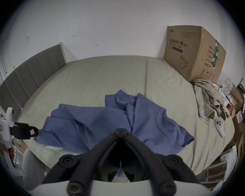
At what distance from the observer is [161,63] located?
28.71 inches

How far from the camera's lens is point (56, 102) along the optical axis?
1.072 feet

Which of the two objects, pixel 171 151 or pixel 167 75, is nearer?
pixel 171 151

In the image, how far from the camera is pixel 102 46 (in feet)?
2.79

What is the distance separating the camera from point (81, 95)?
360mm

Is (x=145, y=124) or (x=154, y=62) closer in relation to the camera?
(x=145, y=124)

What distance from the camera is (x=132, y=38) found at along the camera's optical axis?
30.25 inches

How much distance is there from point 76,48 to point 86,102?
1026 millimetres

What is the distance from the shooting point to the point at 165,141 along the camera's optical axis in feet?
0.62

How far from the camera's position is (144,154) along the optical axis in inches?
2.11

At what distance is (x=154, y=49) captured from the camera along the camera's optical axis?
845 millimetres

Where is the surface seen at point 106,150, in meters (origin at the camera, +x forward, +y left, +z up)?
(0.062, 0.015, -0.051)

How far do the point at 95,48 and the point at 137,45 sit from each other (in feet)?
1.87

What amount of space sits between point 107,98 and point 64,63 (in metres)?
1.14

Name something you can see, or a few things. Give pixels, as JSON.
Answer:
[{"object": "shirt", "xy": [89, 123]}, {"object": "plaid garment", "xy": [207, 100]}]

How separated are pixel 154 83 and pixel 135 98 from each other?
18.8 cm

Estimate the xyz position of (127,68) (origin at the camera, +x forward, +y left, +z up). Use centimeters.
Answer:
(57.6, -3.7, 23.0)

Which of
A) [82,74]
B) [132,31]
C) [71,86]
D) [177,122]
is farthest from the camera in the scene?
[132,31]
